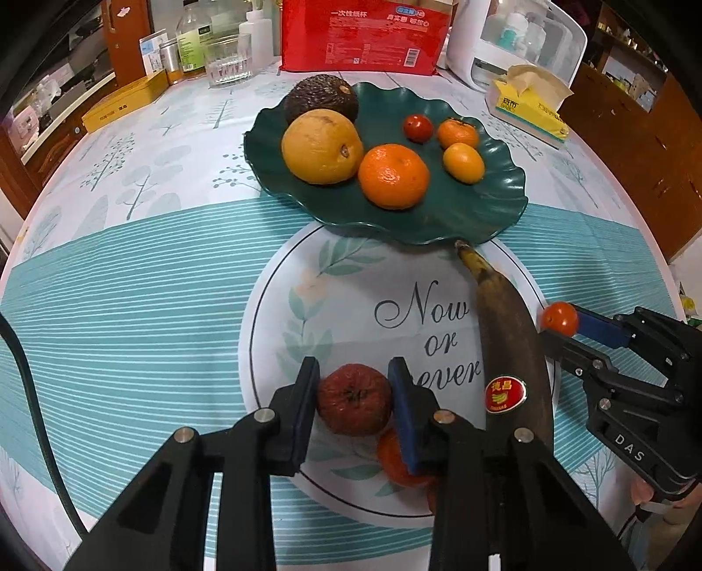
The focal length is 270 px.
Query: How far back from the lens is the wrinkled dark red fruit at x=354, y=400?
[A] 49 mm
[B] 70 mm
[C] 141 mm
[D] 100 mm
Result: [D] 100 mm
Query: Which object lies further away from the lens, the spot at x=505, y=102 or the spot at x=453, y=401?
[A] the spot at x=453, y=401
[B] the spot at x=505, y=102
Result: [B] the spot at x=505, y=102
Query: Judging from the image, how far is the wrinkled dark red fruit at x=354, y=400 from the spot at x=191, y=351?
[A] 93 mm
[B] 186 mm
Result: [A] 93 mm
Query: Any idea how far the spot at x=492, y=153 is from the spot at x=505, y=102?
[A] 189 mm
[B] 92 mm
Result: [A] 189 mm
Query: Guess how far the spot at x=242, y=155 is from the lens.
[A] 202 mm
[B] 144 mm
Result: [A] 202 mm
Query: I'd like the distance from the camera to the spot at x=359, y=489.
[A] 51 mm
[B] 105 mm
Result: [B] 105 mm
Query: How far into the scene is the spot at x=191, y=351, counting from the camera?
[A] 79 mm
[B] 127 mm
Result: [B] 127 mm
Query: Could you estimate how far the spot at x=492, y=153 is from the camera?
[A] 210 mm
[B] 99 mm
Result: [A] 210 mm
